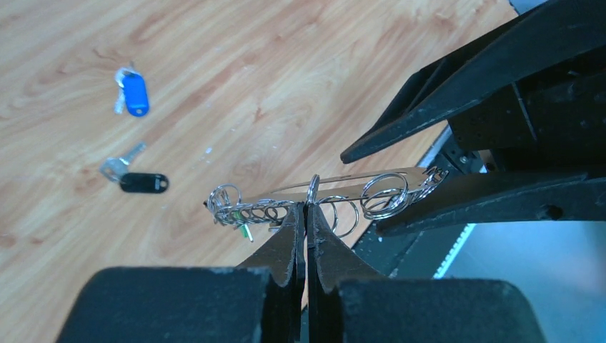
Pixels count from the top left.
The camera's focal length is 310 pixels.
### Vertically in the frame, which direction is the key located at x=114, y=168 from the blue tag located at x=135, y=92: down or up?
down

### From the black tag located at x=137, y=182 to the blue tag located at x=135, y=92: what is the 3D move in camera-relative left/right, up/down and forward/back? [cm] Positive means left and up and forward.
[0.9, 9.9, 1.1]

